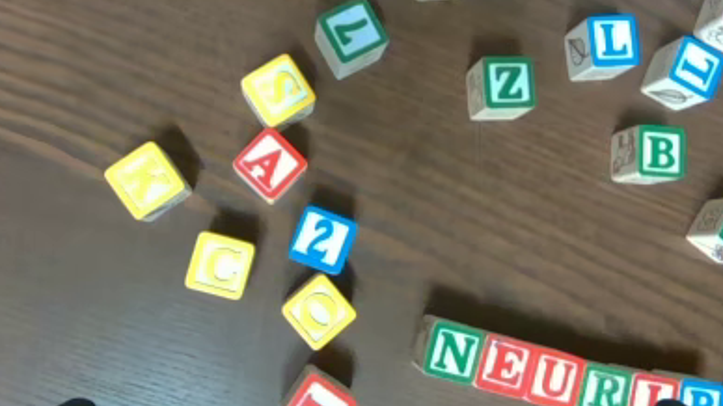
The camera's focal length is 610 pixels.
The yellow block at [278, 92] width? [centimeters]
Close to 3.1 centimeters.

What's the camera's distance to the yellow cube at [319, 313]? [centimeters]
Close to 32.0 centimeters.

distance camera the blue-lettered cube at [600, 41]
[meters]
Estimated at 0.350 meters.

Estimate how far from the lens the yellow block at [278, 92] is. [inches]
I'd estimate 12.7 inches.

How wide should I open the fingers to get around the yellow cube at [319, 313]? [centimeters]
2.9 centimeters, roughly.

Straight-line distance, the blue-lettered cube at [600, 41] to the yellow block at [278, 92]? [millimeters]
About 188 millimeters, straight-line.

